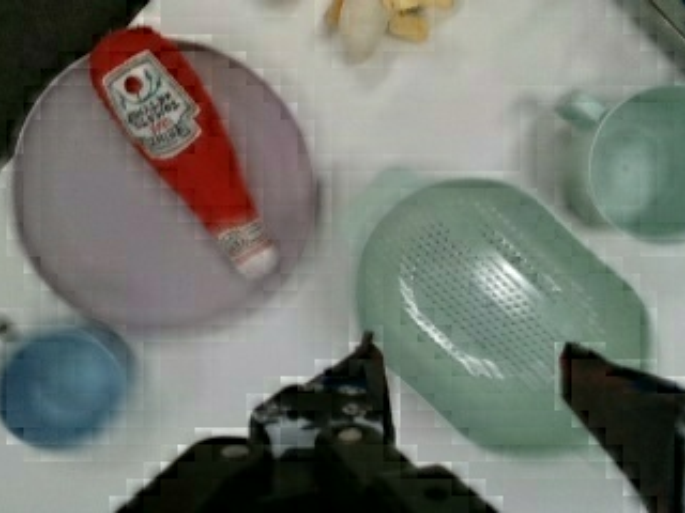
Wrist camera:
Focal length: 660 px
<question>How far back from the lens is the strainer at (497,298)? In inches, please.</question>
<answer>It's 22.1 inches away.</answer>
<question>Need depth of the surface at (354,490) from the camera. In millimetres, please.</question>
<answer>It's 92 millimetres away.</answer>
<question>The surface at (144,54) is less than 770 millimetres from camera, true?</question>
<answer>Yes</answer>
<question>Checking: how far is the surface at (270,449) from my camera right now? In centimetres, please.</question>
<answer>10.8 centimetres.</answer>
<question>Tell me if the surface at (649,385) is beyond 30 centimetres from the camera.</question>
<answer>No</answer>
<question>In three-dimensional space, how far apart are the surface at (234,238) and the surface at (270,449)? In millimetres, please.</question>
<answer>I get 437 millimetres.</answer>
